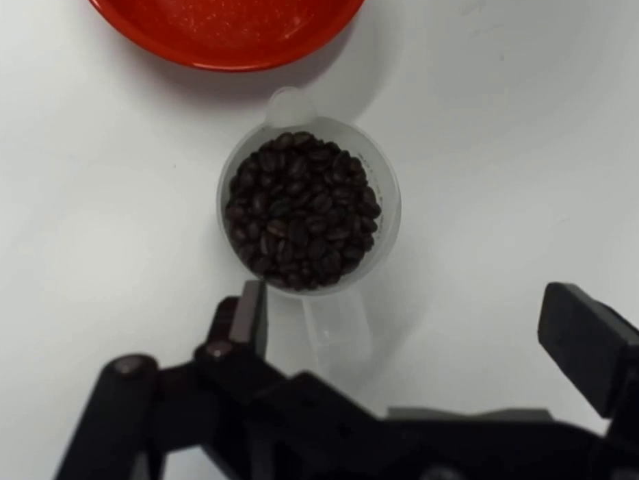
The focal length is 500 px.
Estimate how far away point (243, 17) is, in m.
0.309
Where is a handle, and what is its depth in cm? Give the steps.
Position in the image: (338, 331)
Endpoints: (309, 338), (368, 324)
Apparent span = √((368 − 309)² + (338 − 324)²) = 61 px
Physical span ≈ 3.7 cm
Distance from the camera = focal length × physical span ÷ apparent span = 500 × 3.7 ÷ 61 = 30.3 cm
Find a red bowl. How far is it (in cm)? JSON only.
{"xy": [232, 33], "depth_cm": 30.6}
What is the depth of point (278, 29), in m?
0.310
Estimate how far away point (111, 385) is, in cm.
10.1
